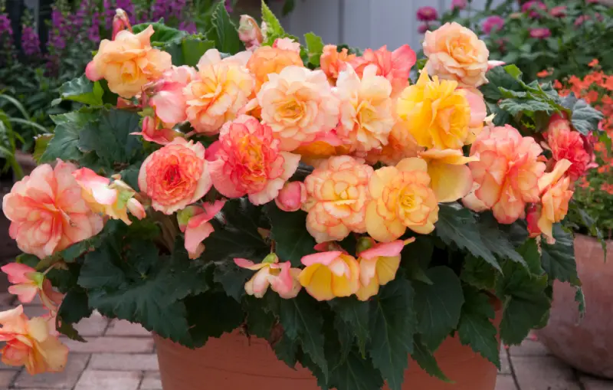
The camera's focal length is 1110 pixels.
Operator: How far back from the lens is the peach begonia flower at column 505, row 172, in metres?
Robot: 1.007 m.
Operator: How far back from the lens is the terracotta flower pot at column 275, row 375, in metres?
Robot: 1.080 m.
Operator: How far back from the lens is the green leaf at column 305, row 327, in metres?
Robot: 0.979 m.
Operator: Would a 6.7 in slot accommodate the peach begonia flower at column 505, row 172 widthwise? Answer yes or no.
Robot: Yes.
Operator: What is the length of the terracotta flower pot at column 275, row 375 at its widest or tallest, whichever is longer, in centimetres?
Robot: 33.1 cm.
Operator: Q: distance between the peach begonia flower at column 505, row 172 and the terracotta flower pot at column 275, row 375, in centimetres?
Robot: 29.7 cm.
